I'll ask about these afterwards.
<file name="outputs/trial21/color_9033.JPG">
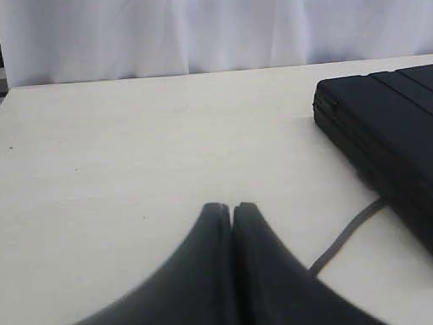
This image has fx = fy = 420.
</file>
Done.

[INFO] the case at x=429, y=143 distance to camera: 36 centimeters.
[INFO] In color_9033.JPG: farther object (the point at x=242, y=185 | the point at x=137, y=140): The point at x=137, y=140.
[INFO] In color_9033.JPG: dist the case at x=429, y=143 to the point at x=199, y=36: 35 centimeters.
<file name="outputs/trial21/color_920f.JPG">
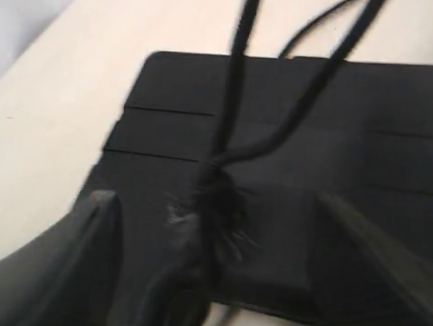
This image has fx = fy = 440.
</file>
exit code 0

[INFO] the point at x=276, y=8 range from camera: 44 centimeters.
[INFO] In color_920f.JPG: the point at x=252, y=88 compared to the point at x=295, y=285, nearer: The point at x=295, y=285.
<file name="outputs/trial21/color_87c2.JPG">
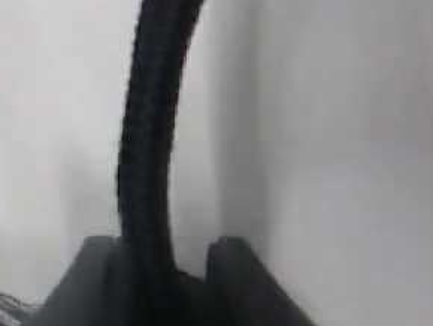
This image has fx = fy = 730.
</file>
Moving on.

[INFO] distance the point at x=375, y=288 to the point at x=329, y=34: 5 centimeters.
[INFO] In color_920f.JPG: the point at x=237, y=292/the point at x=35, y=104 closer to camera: The point at x=237, y=292.
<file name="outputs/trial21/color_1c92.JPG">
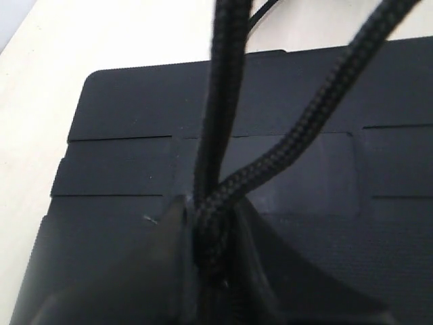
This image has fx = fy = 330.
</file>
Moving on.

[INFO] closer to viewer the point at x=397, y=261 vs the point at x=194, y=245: The point at x=194, y=245.
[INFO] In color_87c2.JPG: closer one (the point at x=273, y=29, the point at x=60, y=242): The point at x=273, y=29.
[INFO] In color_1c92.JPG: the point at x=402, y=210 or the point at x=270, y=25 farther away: The point at x=270, y=25.
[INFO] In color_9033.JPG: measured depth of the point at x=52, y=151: 47 centimeters.
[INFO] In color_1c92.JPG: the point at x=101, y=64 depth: 34 centimeters.
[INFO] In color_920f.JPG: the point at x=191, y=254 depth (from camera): 26 centimeters.
